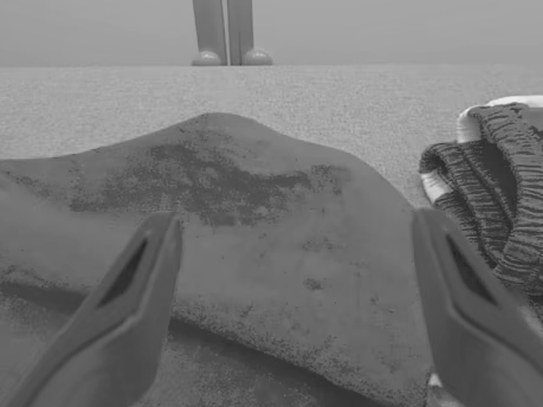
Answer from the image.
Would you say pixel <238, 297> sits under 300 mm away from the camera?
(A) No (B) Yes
B
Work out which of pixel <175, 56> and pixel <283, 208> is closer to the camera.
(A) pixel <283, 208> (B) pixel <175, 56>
A
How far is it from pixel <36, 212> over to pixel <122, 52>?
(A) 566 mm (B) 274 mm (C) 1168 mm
A
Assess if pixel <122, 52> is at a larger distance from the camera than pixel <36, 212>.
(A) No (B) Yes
B
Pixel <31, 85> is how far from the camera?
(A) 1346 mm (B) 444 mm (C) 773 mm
B
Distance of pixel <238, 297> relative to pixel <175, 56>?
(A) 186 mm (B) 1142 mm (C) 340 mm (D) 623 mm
D
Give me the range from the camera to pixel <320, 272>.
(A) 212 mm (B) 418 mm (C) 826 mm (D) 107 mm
A
